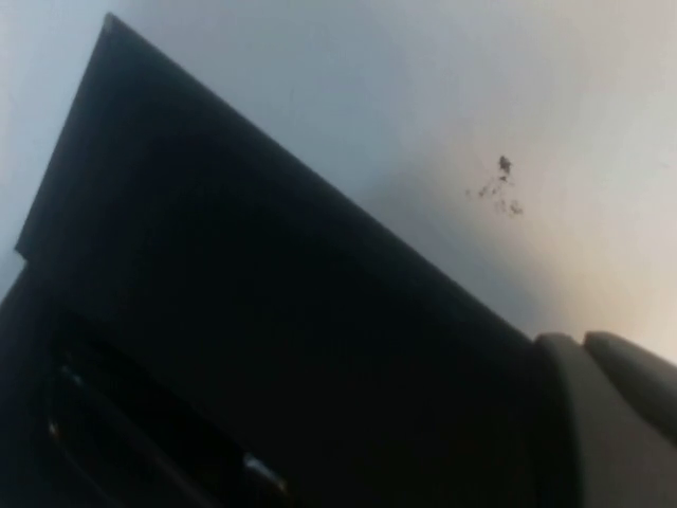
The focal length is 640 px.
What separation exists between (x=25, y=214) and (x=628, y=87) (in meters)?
0.181

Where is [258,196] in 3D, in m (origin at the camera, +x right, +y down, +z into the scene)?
(-0.021, -0.019, 0.174)

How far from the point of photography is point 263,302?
17.6cm

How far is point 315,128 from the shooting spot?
18.6 centimetres

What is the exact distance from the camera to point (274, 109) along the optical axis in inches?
7.35

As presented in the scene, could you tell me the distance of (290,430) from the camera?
0.178 meters

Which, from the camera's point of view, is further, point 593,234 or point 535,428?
point 593,234

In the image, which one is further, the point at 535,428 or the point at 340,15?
the point at 340,15

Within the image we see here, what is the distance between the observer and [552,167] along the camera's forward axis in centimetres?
17.7

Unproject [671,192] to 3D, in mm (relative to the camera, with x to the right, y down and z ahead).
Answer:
(90, -20, 173)

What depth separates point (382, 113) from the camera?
0.182 m

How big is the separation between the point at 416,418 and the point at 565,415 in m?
0.082

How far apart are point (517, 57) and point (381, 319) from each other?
0.262 ft

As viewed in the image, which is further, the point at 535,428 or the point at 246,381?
the point at 246,381

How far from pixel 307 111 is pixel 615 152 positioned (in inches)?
3.36

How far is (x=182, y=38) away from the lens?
188 millimetres

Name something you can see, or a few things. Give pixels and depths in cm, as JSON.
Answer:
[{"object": "lid", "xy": [255, 340], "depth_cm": 17.7}]

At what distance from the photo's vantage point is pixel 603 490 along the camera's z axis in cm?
7.5
